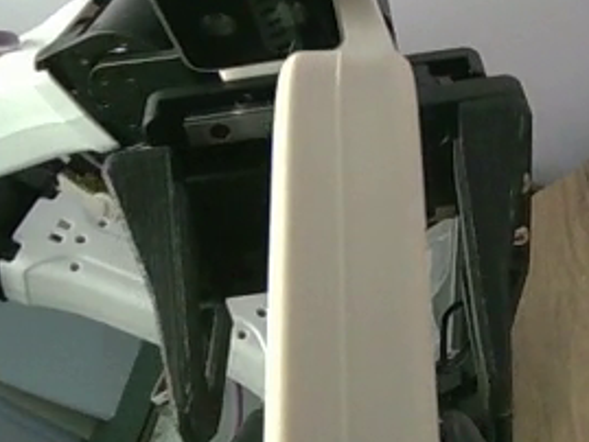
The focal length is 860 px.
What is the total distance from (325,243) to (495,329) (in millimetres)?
145

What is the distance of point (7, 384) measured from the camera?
3.62 metres

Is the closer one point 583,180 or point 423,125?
point 423,125

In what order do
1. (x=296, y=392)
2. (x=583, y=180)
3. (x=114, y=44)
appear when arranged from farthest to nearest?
(x=583, y=180), (x=114, y=44), (x=296, y=392)

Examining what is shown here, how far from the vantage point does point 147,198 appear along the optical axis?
23.1 centimetres

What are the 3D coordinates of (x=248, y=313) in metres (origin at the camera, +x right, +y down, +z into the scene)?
(-0.027, 0.056, 0.530)

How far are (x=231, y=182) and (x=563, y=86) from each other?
53.7 centimetres

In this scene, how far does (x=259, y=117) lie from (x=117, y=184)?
4.6 centimetres

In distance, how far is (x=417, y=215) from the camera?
0.223 ft

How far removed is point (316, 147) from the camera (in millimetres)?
71

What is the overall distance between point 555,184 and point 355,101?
2.243 feet

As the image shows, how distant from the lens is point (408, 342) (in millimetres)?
62

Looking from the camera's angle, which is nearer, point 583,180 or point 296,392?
point 296,392

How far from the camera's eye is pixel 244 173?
26.6 centimetres

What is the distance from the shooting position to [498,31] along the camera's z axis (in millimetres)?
712

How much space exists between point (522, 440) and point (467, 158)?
0.40m

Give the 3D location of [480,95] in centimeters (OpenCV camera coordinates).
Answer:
(5.2, -3.5, 23.2)

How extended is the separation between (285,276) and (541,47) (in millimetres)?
701

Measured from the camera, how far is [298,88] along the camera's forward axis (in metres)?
0.07

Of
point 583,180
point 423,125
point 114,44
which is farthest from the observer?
point 583,180

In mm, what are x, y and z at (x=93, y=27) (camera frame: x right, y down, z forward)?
(-84, -81, 359)

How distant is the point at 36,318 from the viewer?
12.124 ft
